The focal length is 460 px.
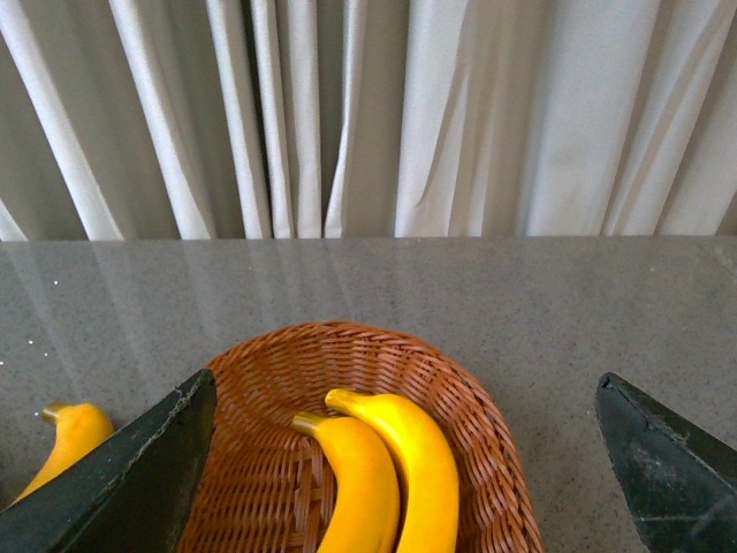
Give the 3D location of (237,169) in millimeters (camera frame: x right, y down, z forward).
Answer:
(-165, -141, 578)

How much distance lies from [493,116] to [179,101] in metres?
0.37

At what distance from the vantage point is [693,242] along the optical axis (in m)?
0.60

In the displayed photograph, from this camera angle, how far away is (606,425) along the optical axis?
9.7 centimetres

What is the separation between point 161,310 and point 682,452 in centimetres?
51.6

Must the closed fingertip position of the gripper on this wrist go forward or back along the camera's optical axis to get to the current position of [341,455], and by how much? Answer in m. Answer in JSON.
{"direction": "forward", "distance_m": 0.193}

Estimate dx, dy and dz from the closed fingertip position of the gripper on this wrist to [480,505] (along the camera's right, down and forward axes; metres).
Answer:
(0.057, 0.107, 0.164)

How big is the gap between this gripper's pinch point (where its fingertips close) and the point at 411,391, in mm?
261

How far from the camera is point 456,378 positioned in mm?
322

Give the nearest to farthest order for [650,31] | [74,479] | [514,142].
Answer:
[74,479]
[650,31]
[514,142]

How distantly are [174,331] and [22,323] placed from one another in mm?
173

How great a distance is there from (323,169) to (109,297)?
0.969ft

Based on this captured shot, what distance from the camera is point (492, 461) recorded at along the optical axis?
0.889 ft

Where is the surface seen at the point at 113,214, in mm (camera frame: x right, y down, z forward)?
(-348, -91, 621)

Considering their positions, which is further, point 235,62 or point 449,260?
point 449,260

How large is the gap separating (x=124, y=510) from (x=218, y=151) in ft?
1.93

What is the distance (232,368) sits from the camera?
0.34m

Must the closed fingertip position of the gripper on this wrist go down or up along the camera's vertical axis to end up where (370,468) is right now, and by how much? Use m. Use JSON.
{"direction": "down", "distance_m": 0.091}

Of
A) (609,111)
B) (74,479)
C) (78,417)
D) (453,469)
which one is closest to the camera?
(74,479)

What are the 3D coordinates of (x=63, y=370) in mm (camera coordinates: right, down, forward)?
(-289, 84, 431)

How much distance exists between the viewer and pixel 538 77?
52.0 cm

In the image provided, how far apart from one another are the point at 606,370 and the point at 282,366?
28.8 cm

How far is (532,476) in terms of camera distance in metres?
0.33

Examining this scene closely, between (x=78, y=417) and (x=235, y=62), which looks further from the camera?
(x=235, y=62)

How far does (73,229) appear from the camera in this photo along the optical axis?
0.66 meters

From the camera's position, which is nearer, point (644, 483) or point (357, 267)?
point (644, 483)

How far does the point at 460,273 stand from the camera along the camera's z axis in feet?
1.82
